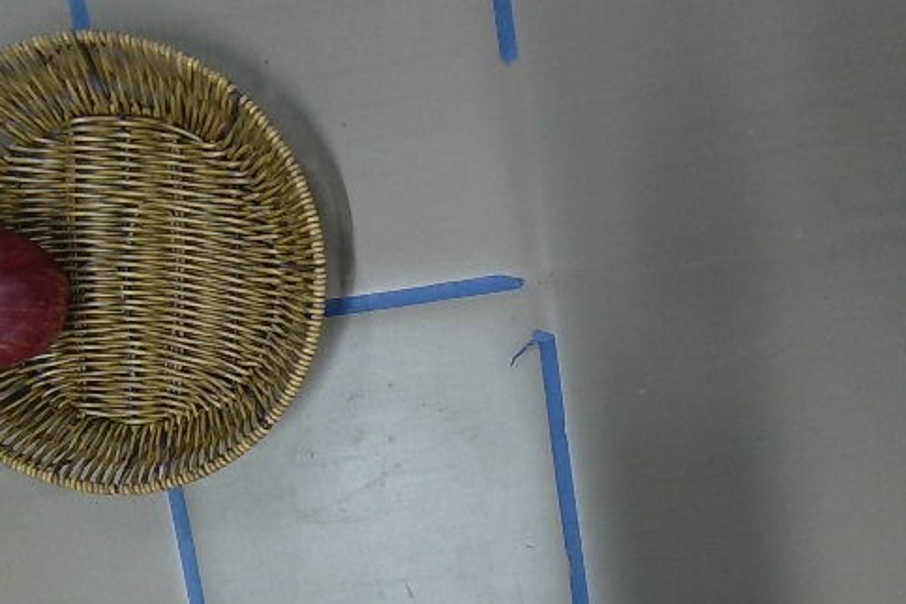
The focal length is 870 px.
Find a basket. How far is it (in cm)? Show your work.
Position in the image: (160, 287)
Endpoints: (45, 36), (167, 489)
Size in pixels = sqrt((167 - 45)^2 + (489 - 36)^2) = 469 px
Real size: about 25.0 cm
Depth = focal length * real size / size in pixels = 870 * 25.0 / 469 = 46.4 cm
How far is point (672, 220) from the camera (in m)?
0.488
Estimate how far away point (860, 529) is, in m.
0.508
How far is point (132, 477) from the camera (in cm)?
49.3
